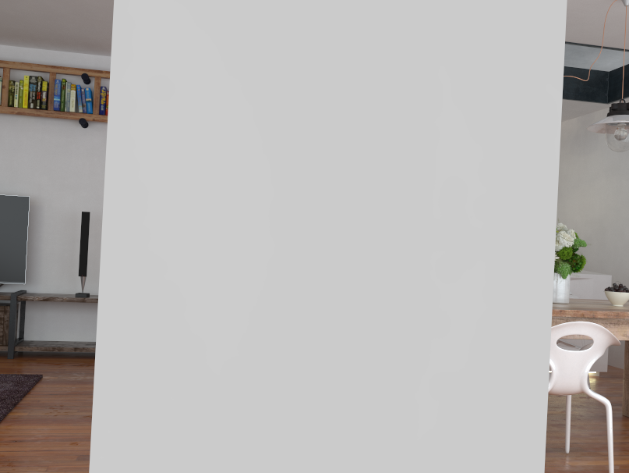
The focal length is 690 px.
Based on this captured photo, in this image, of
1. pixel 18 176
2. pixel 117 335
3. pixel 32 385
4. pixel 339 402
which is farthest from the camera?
pixel 18 176

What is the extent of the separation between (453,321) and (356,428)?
0.83 ft

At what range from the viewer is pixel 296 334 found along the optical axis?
1.16 metres

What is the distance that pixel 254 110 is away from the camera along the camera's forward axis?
1.14 m

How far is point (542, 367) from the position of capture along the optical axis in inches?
49.1

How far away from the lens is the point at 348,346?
1.17 m

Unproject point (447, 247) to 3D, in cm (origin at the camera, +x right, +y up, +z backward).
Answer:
(23, -2, -121)

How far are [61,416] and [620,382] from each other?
14.2 feet

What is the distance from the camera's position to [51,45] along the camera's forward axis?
18.6ft

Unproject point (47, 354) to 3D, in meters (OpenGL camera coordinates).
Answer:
(-2.17, -0.96, -5.65)

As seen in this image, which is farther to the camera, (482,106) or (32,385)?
(32,385)

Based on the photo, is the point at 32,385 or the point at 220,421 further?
the point at 32,385

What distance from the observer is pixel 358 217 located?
3.87 feet

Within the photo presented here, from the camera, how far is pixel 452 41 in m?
1.22

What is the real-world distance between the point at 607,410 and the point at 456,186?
2.28 m

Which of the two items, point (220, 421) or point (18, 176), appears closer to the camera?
point (220, 421)

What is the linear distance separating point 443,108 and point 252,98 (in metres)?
0.33

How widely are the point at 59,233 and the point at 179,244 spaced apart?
5067mm

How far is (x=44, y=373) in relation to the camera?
4870mm

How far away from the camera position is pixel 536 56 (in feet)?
4.10

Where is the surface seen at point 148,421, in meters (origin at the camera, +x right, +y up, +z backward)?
(-0.27, -0.30, -1.11)

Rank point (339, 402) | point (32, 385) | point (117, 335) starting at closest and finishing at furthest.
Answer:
point (117, 335) < point (339, 402) < point (32, 385)

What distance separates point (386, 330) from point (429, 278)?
118mm
